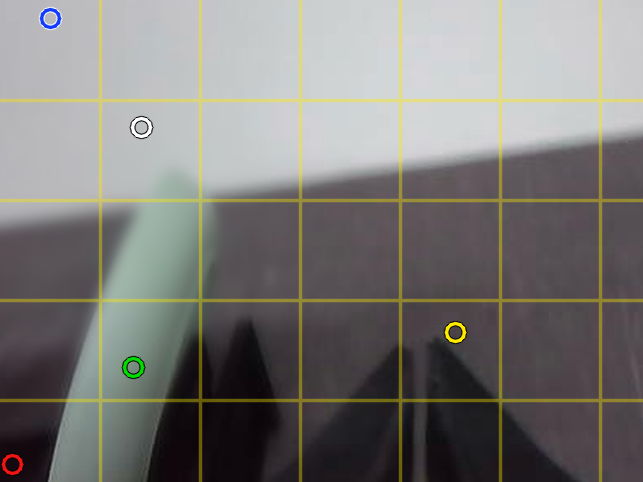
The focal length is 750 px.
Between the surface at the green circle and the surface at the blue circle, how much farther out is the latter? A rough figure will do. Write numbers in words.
Four hundred thirty-seven millimetres
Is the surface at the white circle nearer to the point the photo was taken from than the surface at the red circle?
No
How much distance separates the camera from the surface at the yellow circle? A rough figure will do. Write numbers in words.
Five hundred twenty millimetres
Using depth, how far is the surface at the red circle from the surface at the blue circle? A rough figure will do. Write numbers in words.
Four hundred thirty-three millimetres
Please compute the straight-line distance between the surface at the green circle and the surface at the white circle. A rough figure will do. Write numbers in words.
Five hundred twenty-four millimetres
